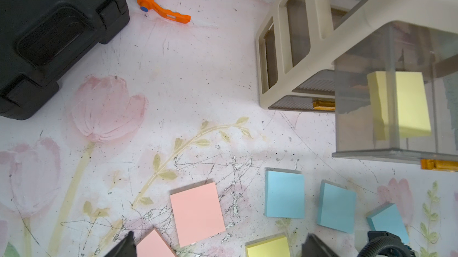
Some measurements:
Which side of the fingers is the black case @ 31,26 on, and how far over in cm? left: 24.4
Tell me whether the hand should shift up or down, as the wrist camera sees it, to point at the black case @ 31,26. up
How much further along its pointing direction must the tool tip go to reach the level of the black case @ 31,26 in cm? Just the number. 21.3
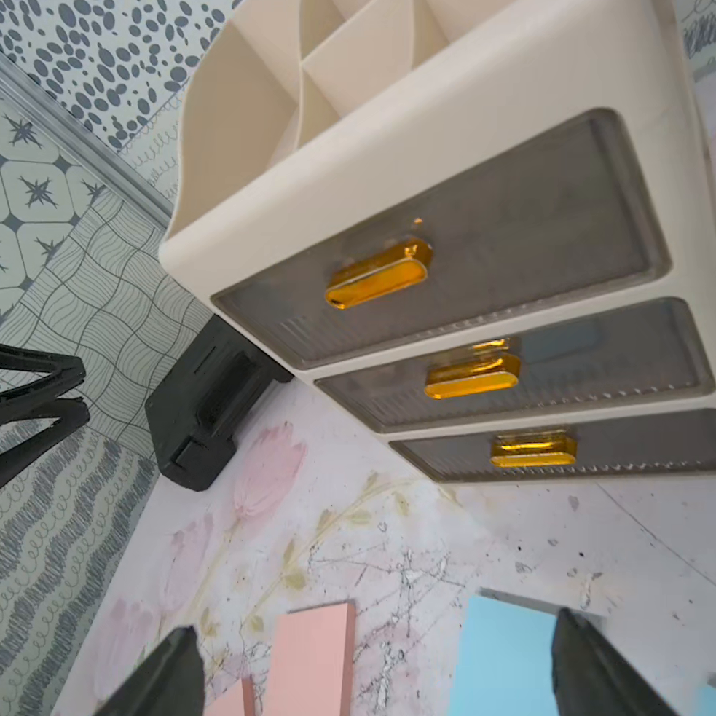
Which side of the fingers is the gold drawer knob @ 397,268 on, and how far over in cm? right: 0.7
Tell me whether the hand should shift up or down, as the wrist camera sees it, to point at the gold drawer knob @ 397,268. up
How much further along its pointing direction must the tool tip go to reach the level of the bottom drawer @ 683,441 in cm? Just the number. 13.8
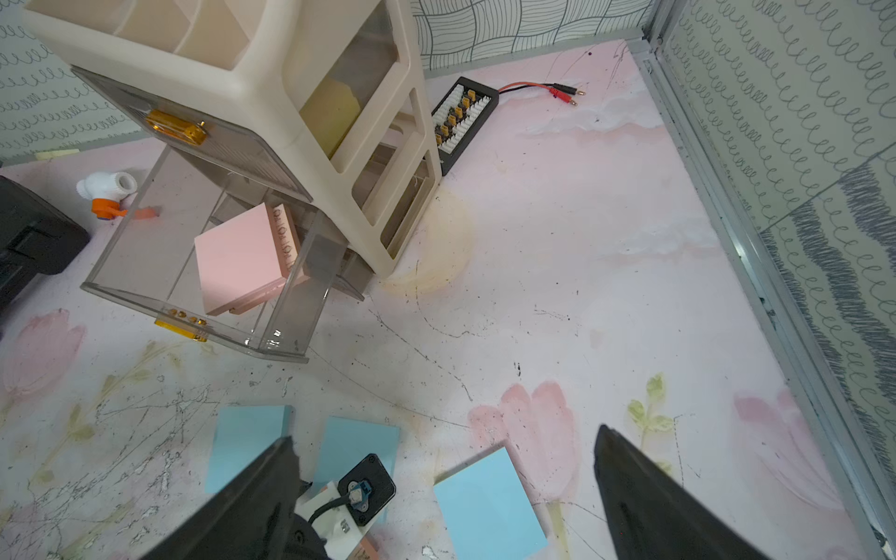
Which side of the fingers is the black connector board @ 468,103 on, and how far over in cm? right: 3.1
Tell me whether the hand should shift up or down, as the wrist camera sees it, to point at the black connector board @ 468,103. up
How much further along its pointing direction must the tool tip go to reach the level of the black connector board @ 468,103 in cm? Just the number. 43.6
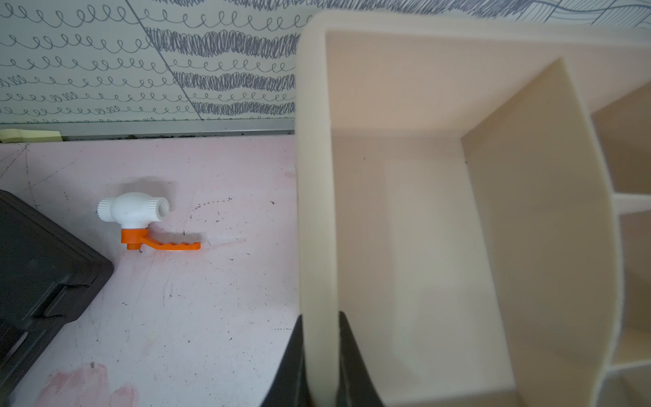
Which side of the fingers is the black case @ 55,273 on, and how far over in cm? left: 27.3
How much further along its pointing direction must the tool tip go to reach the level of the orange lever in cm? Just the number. 17.3
